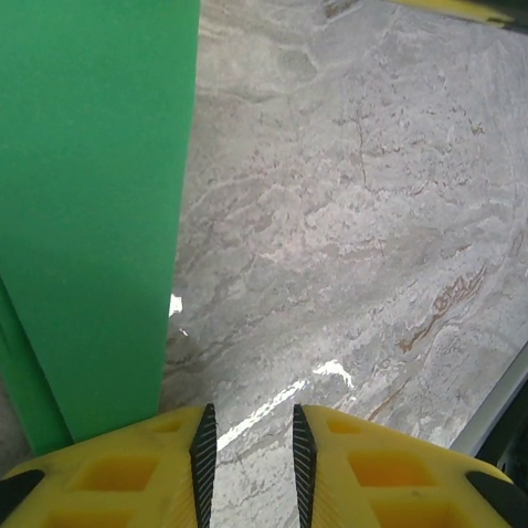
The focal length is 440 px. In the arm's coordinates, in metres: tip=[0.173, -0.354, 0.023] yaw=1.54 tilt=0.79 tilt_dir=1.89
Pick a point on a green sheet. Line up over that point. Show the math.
Green sheet: pixel (41, 113)
Where the gripper would land: (219, 408)
Gap right in the picture ≈ -0.035 m
Gap up in the picture ≈ 0.062 m
Picture right, in the arm's axes = (cos(yaw), sin(yaw)) = (cos(1.54), sin(1.54)) = (0.031, 1.000)
Picture up, in the arm's axes = (-sin(yaw), cos(yaw)) = (-1.000, 0.031)
Move = gap right · picture right + gap up · picture up = -0.035 · (0.031, 1.000) + 0.062 · (-1.000, 0.031) = (-0.063, -0.033) m
New position = tip + move = (0.173, -0.354) + (-0.063, -0.033) = (0.110, -0.387) m
Distance to move = √((-0.063)² + (-0.033)²) = 0.071 m
Lined up to begin with (within 0.02 m)? 0.071 ≥ 0.02, so no
